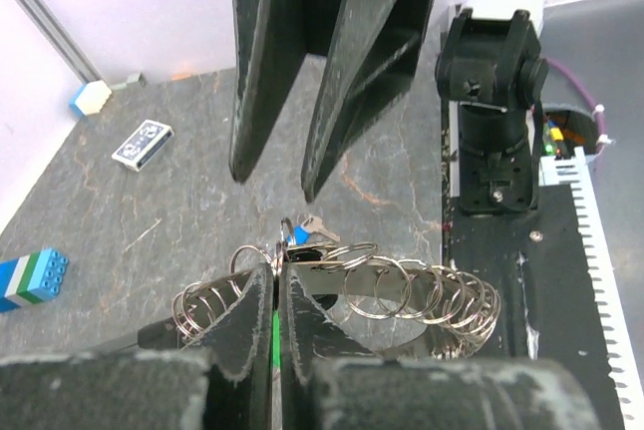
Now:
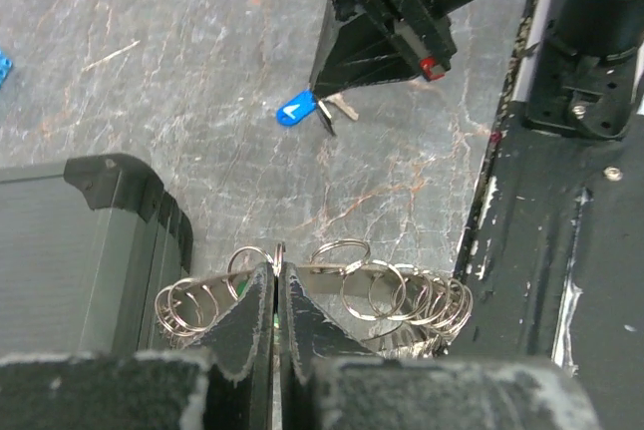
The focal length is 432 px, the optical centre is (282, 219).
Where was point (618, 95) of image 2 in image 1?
[523, 175]
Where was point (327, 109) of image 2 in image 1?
[316, 238]
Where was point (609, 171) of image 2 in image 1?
[533, 234]
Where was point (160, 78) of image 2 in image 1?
[183, 244]
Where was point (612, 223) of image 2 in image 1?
[547, 274]
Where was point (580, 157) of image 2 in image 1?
[510, 228]
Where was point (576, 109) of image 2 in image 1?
[496, 194]
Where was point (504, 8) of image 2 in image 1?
[426, 128]
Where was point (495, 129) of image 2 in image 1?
[445, 221]
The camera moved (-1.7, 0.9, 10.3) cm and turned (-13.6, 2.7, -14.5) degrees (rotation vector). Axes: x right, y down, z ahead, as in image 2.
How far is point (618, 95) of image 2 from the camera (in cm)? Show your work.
In image 1: (523, 175)
Lens distortion: small
Corrected for the turn = (523, 175) rotated by (13.6, -2.7, 14.5) degrees = (521, 132)
Shift in x = 521 - 618 = -97 px
Pixels from centre = 521 - 282 = 239 px
Depth = (focal length * move right - pixels from centre * move ahead) / shift = (432 * (-1.7) - 239 * 10.3) / (-97) = (-734.4 - 2461.7) / (-97) = -3196.1 / (-97) = 32.9 cm
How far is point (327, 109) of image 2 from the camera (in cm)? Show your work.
In image 1: (316, 238)
Lens distortion: small
Corrected for the turn = (316, 238) rotated by (13.6, -2.7, 14.5) degrees = (303, 141)
Shift in y = 141 - 109 = 32 px
Pixels from centre = 141 - 219 = -78 px
Depth = (focal length * move down - pixels from centre * move ahead) / shift = (432 * 0.9 - (-78) * 10.3) / 32 = (388.8 - (-803.4)) / 32 = 1192.2 / 32 = 37.3 cm
